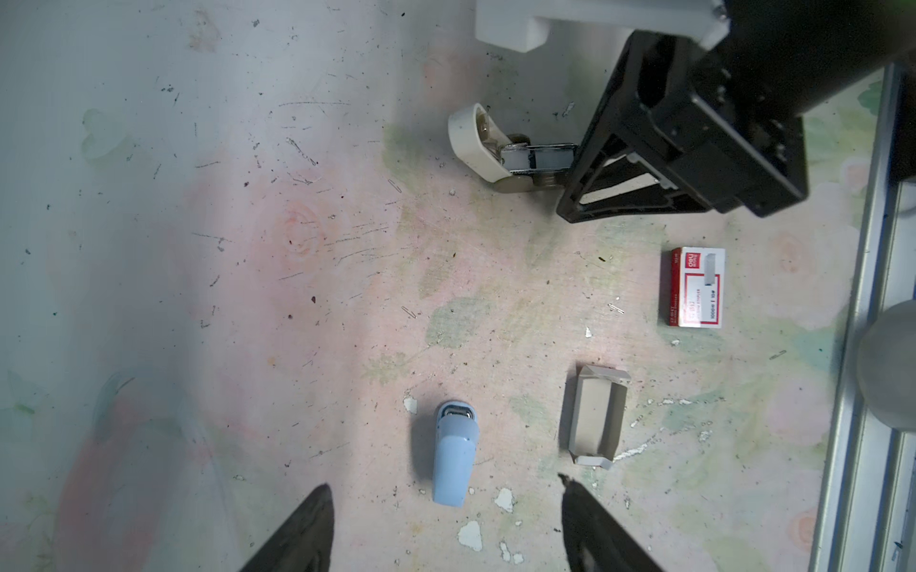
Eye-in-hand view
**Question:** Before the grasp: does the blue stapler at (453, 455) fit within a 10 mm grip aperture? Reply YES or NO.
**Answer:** NO.

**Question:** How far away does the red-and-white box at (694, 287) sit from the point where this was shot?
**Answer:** Roughly 219 mm.

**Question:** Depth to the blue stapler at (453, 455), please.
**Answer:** Roughly 202 mm.

